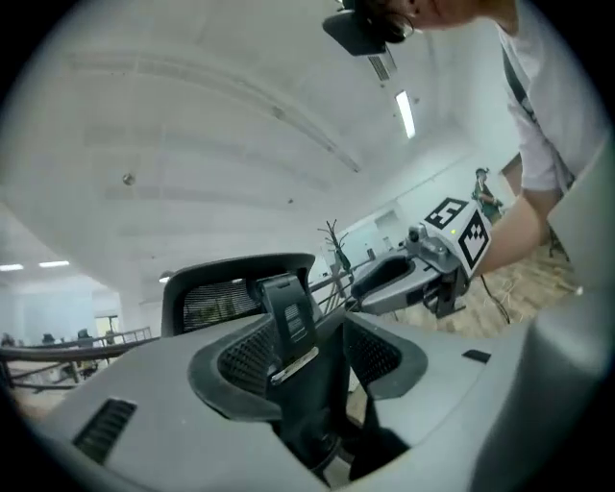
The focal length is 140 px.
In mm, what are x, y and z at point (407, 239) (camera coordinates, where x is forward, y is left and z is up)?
(199, -153, 7)

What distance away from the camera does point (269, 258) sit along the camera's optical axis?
0.819 ft

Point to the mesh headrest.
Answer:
(217, 293)

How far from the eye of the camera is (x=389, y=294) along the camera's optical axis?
0.476 ft

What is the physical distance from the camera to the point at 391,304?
0.472 feet

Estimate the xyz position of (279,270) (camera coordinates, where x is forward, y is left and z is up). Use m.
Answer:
(0.288, 0.059, -0.053)

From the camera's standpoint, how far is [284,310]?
230mm

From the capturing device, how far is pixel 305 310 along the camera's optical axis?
0.839ft

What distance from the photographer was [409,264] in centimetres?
17.4

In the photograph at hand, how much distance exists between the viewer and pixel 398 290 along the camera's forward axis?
143 mm

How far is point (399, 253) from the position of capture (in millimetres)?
208
